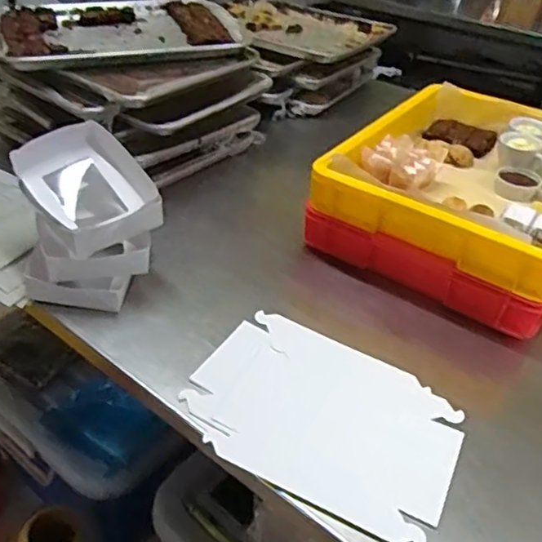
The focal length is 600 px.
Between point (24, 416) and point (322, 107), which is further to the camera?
point (322, 107)

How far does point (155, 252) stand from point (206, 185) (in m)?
0.256

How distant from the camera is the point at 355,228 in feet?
2.898

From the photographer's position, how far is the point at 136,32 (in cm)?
121.9

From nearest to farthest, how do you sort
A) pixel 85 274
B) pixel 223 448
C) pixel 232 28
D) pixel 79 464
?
pixel 223 448 < pixel 85 274 < pixel 79 464 < pixel 232 28

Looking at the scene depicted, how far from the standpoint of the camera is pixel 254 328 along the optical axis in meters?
0.788

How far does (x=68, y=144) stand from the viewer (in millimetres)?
856

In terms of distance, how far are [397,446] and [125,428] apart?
1.661 feet

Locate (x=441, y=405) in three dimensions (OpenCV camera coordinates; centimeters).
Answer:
(19.3, 15.5, 71.2)

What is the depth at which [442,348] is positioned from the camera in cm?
81.7

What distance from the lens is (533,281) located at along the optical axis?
776 mm

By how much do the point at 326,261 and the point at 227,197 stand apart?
0.253 meters

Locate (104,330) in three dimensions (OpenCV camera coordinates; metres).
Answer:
(-0.214, 0.077, 0.750)

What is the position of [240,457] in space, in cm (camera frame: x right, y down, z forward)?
(-3.3, 19.9, 63.3)

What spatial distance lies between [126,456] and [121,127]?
54.9 cm

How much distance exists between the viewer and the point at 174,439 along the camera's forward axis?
3.230ft

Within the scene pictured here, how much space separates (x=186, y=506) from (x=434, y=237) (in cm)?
54.9

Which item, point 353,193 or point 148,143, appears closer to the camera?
point 353,193

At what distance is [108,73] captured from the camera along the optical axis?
1.015 metres

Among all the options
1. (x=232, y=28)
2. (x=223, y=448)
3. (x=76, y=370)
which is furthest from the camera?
(x=232, y=28)

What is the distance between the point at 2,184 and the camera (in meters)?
1.005

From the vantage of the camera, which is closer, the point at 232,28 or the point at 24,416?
the point at 24,416

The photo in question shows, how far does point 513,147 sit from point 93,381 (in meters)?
0.813
